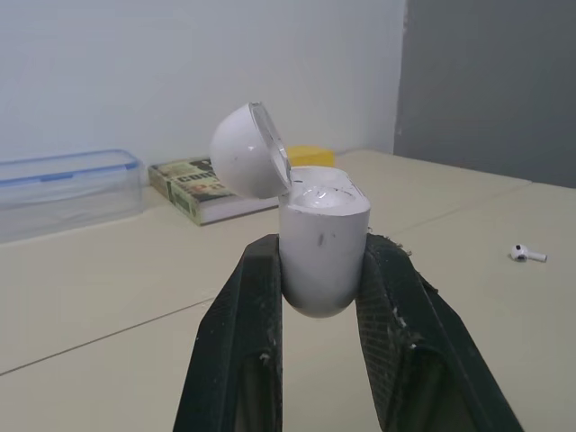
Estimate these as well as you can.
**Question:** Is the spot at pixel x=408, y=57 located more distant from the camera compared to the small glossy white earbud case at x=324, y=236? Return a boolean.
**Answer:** true

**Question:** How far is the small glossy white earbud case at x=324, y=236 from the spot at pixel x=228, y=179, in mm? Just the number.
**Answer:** 24

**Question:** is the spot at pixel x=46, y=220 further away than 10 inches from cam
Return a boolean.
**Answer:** true

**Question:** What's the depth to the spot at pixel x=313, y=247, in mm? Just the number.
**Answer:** 75

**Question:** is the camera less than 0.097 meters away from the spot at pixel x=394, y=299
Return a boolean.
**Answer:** true

